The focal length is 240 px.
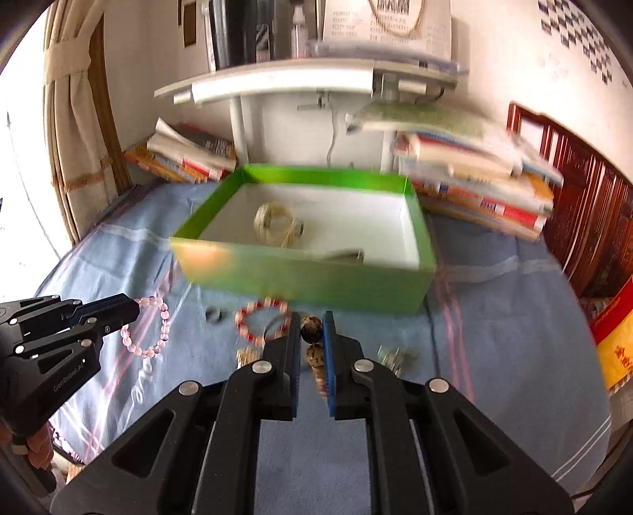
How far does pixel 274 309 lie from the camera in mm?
260

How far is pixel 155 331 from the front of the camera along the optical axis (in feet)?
0.759

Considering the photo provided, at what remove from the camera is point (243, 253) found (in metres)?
0.222

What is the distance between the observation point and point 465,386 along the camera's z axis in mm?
177

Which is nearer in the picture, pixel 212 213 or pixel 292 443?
pixel 292 443

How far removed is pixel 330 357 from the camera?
0.083 metres

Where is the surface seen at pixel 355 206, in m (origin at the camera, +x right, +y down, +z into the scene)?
(0.069, -0.082, 0.386)

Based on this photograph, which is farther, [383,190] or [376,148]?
[376,148]

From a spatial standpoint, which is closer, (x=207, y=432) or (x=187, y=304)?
(x=207, y=432)

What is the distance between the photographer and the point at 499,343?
8.01 inches

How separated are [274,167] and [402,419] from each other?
0.381m

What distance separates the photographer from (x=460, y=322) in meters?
0.225

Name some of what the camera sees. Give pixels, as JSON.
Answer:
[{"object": "brown bracelet", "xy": [311, 332]}]

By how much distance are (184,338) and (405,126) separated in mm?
373

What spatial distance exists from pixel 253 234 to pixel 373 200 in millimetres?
195

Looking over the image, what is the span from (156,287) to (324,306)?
22.7 cm

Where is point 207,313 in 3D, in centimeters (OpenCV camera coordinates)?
(-11.9, 6.4, 25.3)

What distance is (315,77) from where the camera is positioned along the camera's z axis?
231 millimetres
